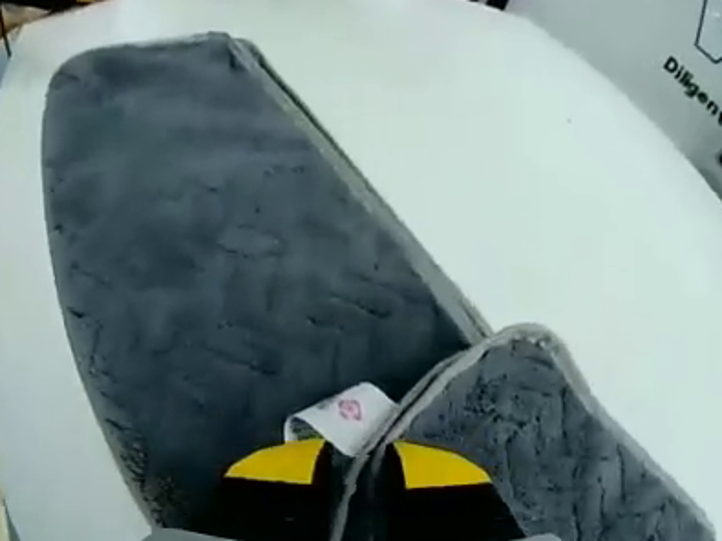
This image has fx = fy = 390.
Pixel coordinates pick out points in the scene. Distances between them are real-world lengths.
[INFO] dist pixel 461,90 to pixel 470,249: 22.9 cm
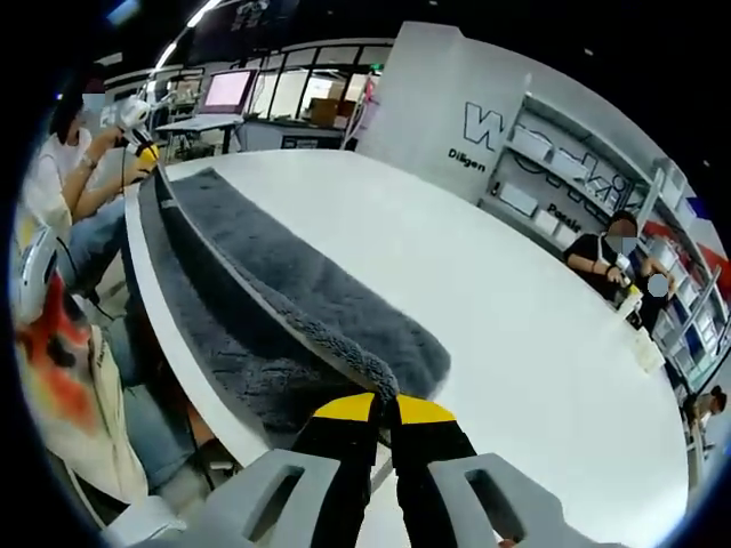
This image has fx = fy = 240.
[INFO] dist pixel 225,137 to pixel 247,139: 186.7 cm
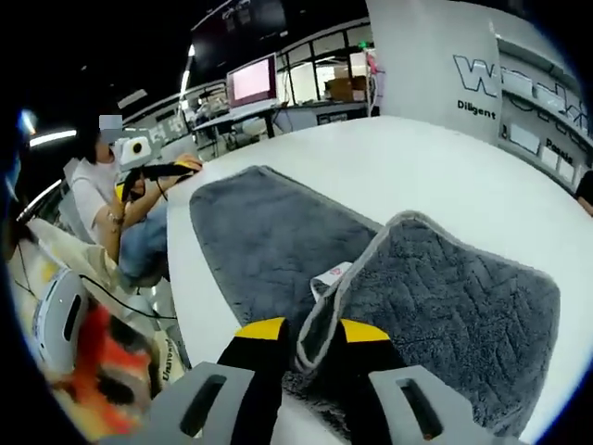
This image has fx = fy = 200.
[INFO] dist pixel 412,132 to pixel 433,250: 68.6 cm
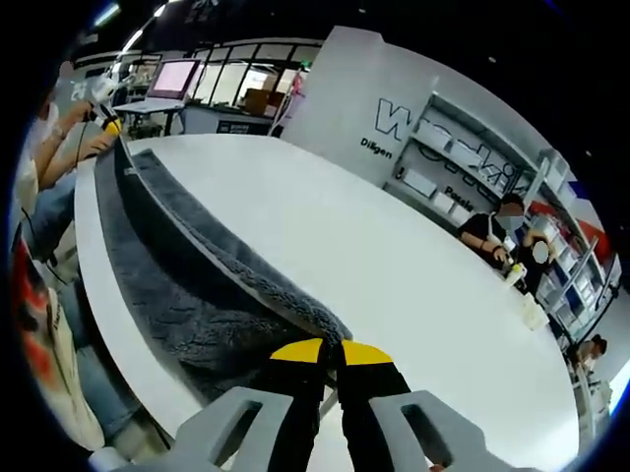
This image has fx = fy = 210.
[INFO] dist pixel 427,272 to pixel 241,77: 513.0 cm
